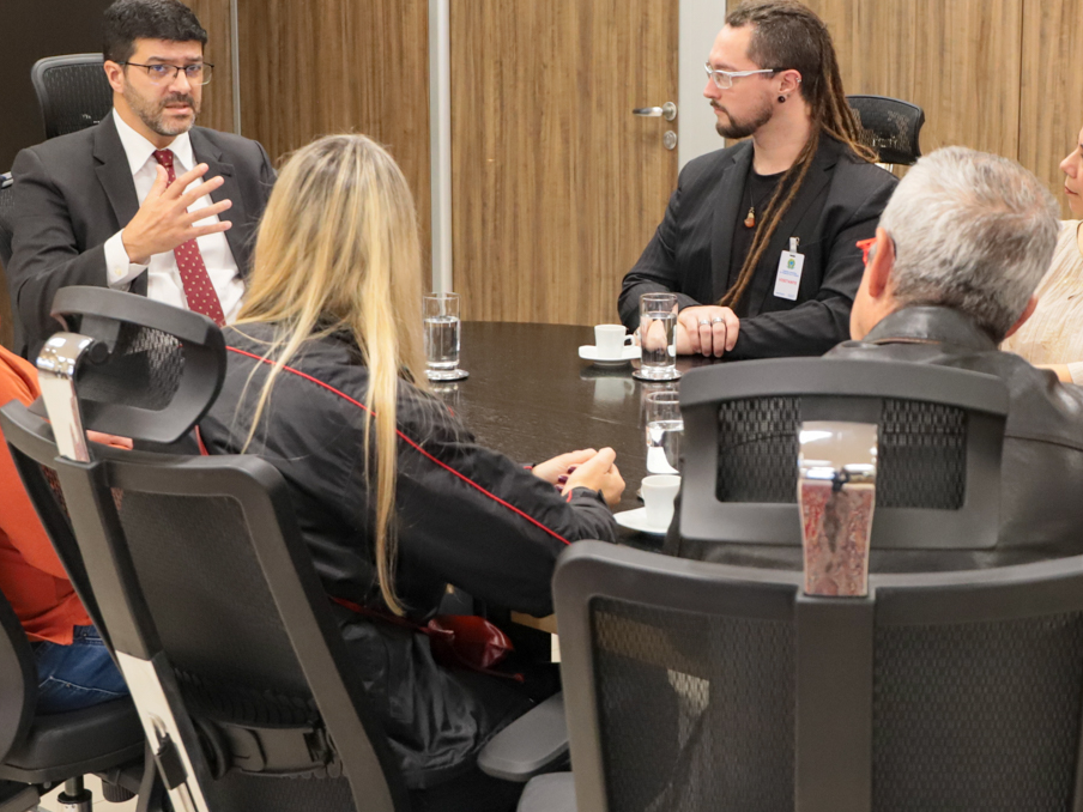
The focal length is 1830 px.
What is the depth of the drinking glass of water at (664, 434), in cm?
282.0
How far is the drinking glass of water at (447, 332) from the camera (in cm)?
342.6
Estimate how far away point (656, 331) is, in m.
3.383
